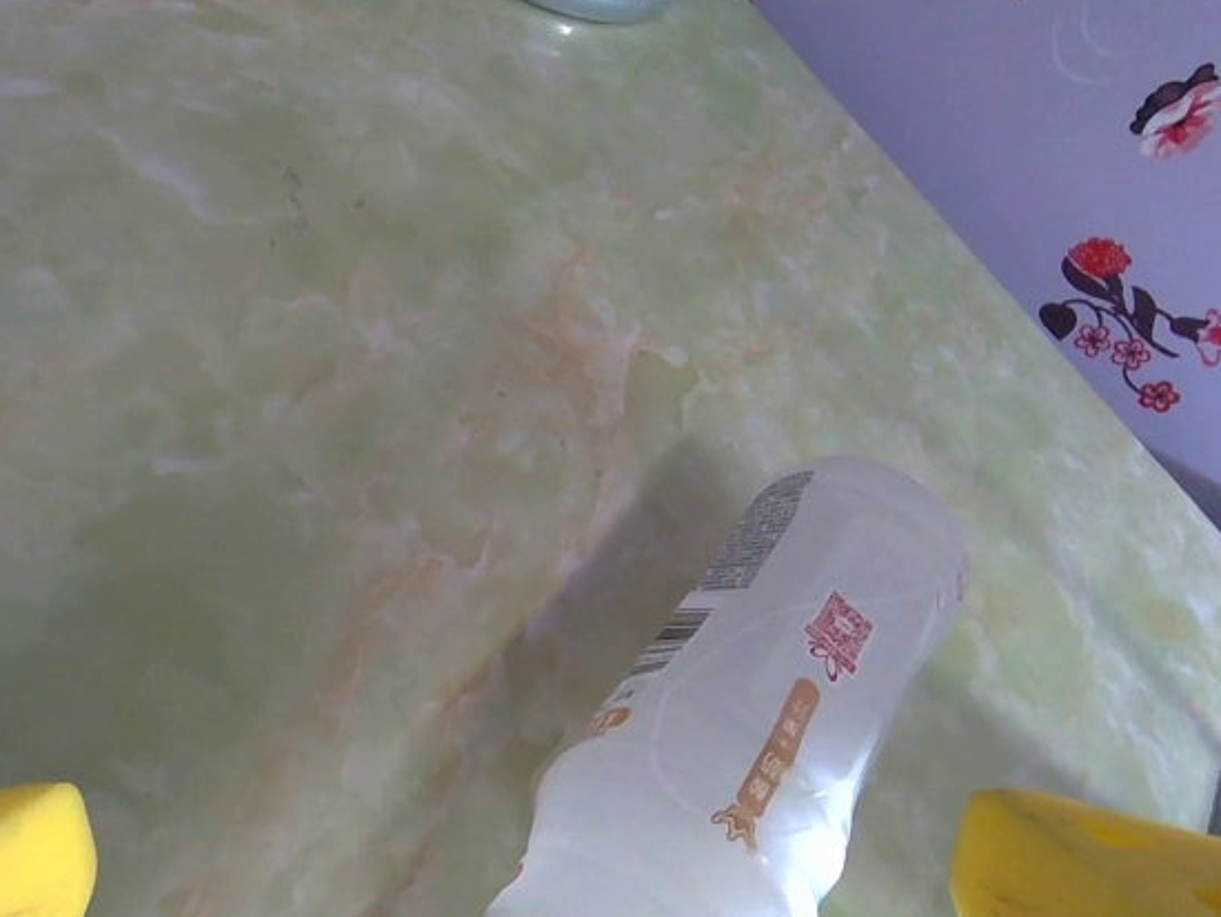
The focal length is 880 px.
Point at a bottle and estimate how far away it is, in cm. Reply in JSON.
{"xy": [755, 773], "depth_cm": 18.4}
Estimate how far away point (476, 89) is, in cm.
35.2
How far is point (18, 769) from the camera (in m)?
0.181
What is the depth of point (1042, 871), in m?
0.079
